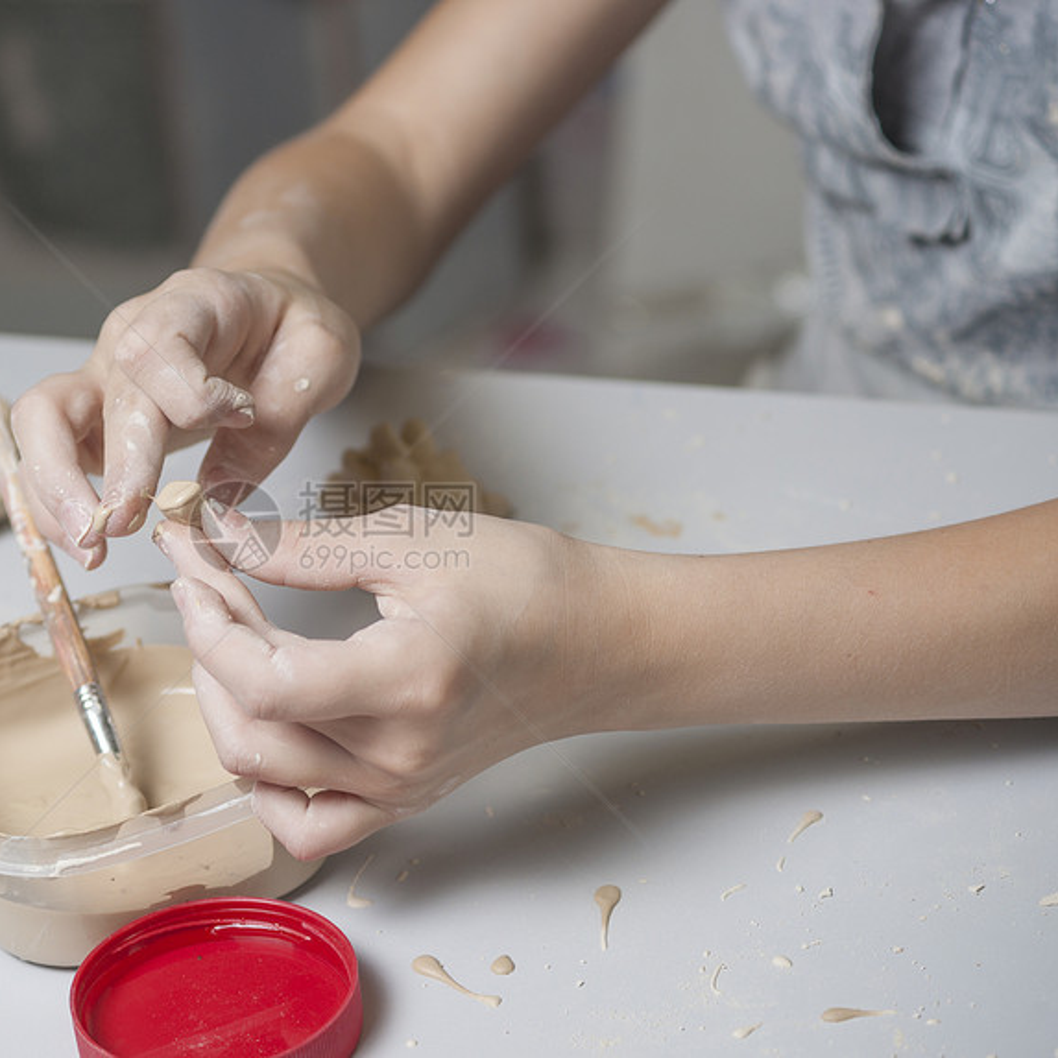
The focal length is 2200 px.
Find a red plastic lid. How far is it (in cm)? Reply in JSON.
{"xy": [220, 986], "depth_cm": 61.0}
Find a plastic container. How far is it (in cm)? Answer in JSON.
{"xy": [91, 863], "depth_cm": 61.9}
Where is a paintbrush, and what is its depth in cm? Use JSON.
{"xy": [24, 521], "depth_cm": 72.5}
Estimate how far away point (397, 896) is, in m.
0.649
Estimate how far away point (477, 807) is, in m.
0.677
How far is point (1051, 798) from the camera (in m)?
0.669
